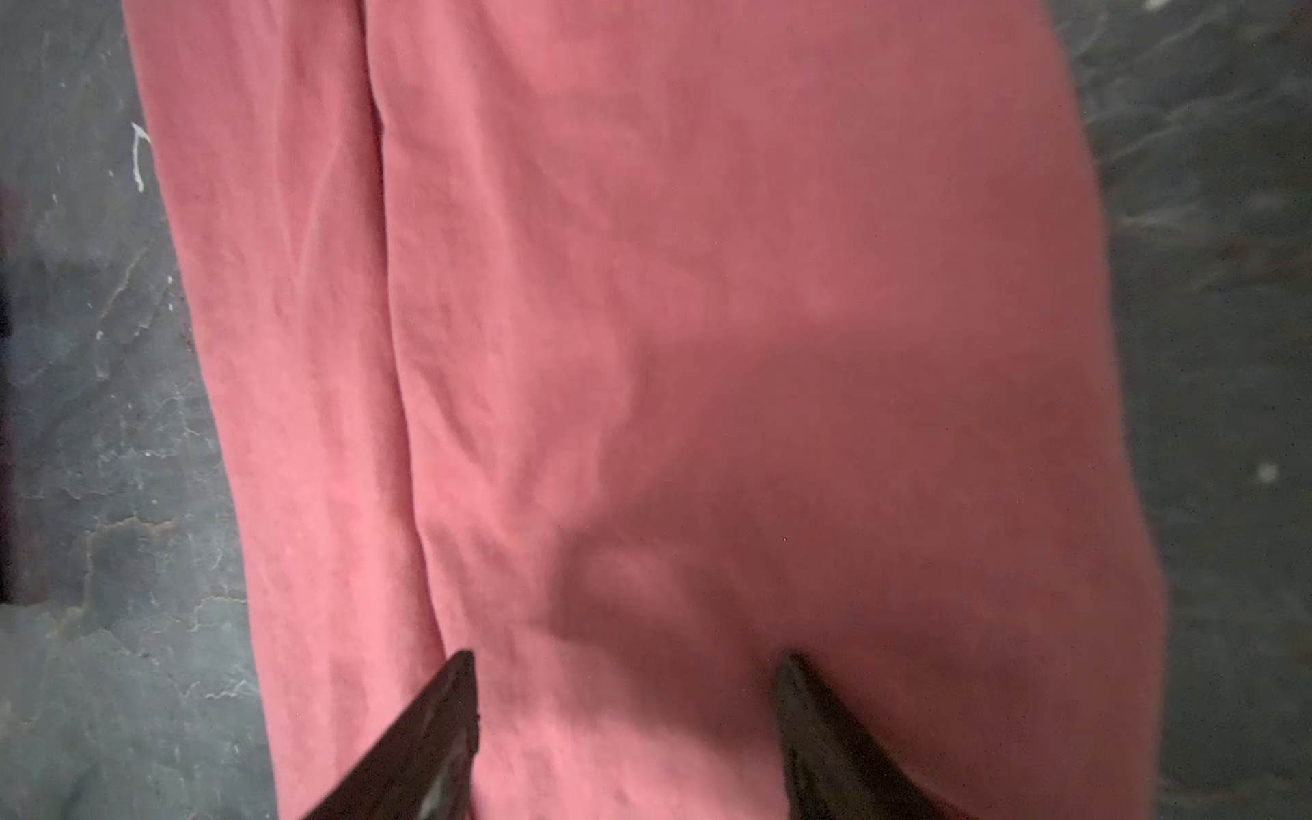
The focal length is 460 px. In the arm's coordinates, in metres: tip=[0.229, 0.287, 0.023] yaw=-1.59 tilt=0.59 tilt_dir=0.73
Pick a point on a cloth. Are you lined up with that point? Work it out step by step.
Cloth: at (649, 288)
Where the gripper would land: (643, 644)
Offset right in the image ≈ 0.002 m
Offset up in the image ≈ 0.075 m
Image right, in the arm's axes = (cos(yaw), sin(yaw)) = (cos(-1.59), sin(-1.59)) = (-0.019, -1.000)
Image up, in the arm's axes = (-sin(yaw), cos(yaw)) = (1.000, -0.019)
Move = offset right × image right + offset up × image up = 0.002 × (-0.019, -1.000) + 0.075 × (1.000, -0.019) = (0.075, -0.003) m
Goal = tip + move = (0.229, 0.287) + (0.075, -0.003) = (0.304, 0.284) m
Distance to move = √(0.075² + (-0.003)²) = 0.075 m
Lined up (within 0.02 m)? 0.075 ≥ 0.02, so no
